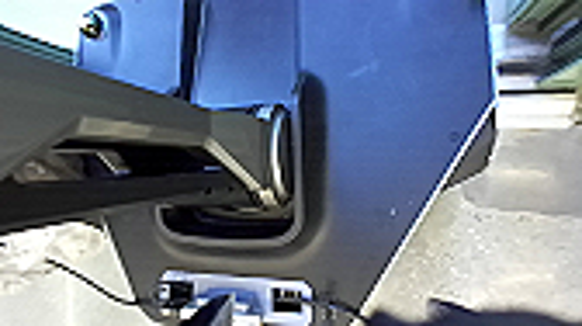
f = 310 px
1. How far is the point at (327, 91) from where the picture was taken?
40.5 centimeters.
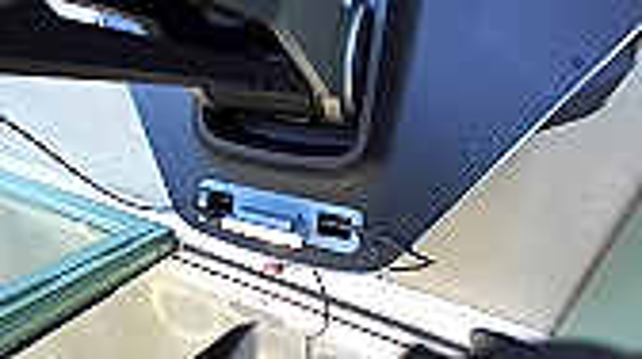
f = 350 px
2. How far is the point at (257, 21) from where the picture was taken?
22.0 centimeters.
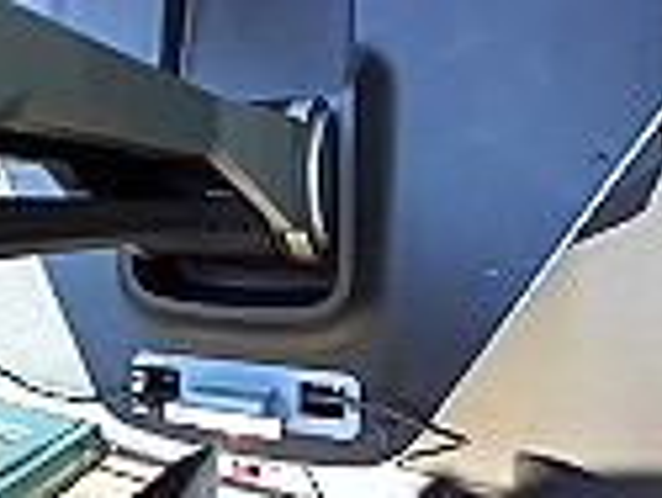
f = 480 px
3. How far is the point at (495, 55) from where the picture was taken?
37.6 centimeters.
